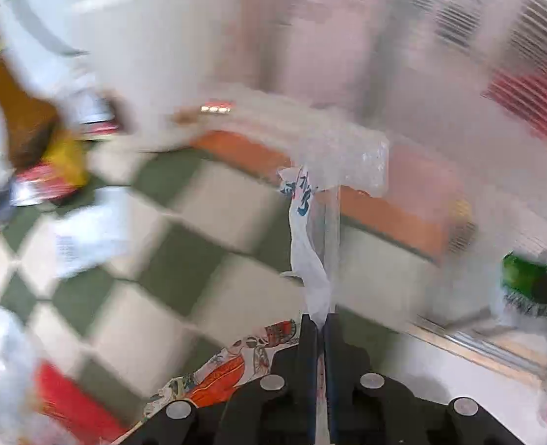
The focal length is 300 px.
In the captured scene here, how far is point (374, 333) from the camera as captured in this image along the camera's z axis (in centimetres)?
24.2

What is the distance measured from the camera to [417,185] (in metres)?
0.325

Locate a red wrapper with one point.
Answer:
(65, 406)

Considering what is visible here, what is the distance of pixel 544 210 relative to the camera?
1.307 ft

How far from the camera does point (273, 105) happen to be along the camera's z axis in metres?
0.390

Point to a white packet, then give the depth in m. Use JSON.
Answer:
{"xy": [87, 237], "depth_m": 0.294}

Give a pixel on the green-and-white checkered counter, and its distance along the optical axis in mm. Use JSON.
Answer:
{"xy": [198, 264], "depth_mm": 277}

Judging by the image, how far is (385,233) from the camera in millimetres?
292

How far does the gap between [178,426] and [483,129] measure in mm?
529

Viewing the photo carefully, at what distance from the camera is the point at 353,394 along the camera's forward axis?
68 mm

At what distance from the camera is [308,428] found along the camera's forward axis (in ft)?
0.198

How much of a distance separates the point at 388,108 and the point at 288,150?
0.247m

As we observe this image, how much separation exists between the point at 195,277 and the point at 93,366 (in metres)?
0.138

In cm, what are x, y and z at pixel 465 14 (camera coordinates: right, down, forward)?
(24.0, -28.6, 26.7)

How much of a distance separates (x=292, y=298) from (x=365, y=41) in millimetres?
394

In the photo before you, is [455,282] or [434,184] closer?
[434,184]

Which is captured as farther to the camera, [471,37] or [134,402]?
[471,37]

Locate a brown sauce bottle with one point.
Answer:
[28, 126]

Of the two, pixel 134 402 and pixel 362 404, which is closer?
pixel 362 404

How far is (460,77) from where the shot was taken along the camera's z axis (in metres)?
0.347

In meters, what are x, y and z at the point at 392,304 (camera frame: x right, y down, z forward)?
(0.109, 0.075, 0.254)

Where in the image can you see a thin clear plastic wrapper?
(316, 225)
